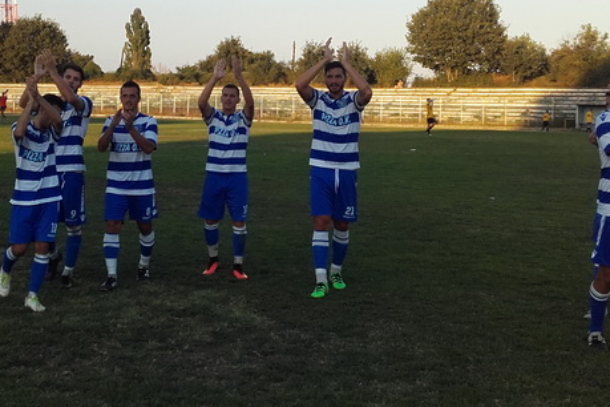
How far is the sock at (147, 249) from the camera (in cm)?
888.0
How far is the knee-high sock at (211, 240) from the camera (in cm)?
915.0
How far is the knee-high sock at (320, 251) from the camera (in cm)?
815.0
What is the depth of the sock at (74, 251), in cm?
865.0
